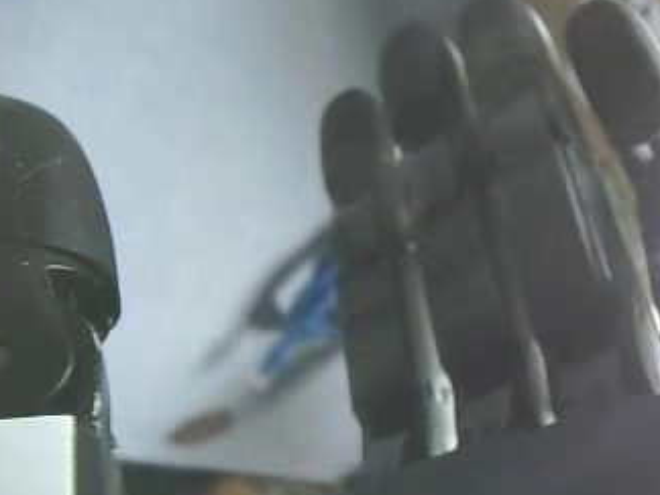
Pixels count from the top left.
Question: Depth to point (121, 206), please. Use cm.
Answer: Around 30.1 cm.

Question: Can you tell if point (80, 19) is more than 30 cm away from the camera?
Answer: no

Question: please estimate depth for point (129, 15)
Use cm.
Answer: Somewhere near 22.9 cm.

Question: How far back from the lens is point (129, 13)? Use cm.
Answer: Looks like 22.9 cm.

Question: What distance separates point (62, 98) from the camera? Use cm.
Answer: The camera is 24.5 cm from point (62, 98).

